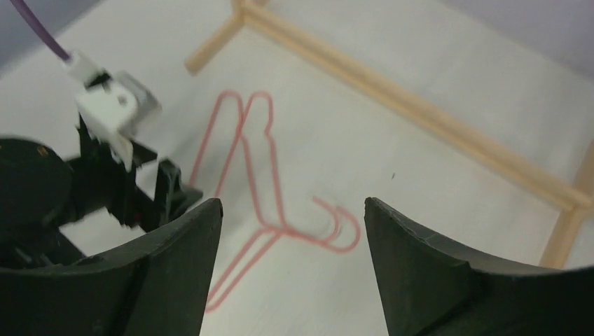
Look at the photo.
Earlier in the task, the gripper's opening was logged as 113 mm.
left/right distance from the fingertips to the point seen at (358, 231)
(in centimeters)
8.8 to the right
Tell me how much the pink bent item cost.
I can't tell what it cost from a photo.
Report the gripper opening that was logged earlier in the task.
The gripper opening was logged as 113 mm.
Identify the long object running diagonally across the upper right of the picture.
It's a straight tan bar, which looks like part of a wooden frame.
Would the point seen at (358, 231) remain out ahead of the end effector after it moves 6 cm forward? Write 1 for yes and 0 for no.
1
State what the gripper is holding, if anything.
The gripper doesn't appear to be holding anything, as the space between its dark fingers is empty.
